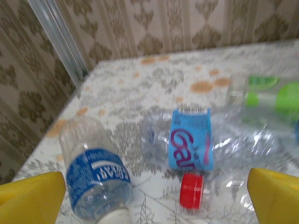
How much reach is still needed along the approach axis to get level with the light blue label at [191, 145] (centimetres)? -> 9.0 centimetres ahead.
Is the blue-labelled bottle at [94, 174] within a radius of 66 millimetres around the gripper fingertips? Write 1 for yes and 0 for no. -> 0
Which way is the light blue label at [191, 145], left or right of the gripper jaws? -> Easy: right.
